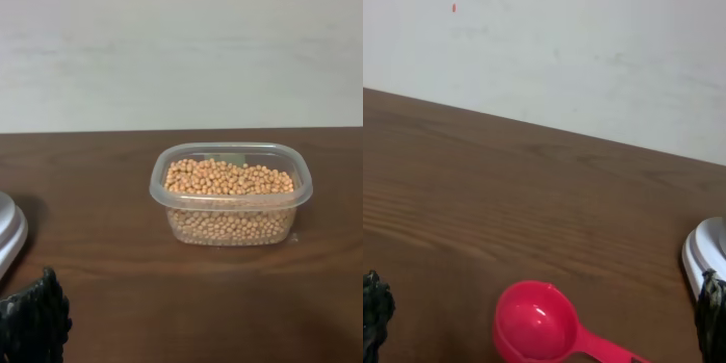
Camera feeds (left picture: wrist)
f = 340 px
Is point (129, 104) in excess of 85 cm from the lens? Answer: No.
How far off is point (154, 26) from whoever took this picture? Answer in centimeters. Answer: 54 cm.
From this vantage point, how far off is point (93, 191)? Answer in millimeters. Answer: 466 mm.
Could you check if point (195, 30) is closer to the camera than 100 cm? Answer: Yes.
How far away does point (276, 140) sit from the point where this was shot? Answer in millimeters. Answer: 568 mm.
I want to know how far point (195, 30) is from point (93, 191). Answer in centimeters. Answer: 30 cm.
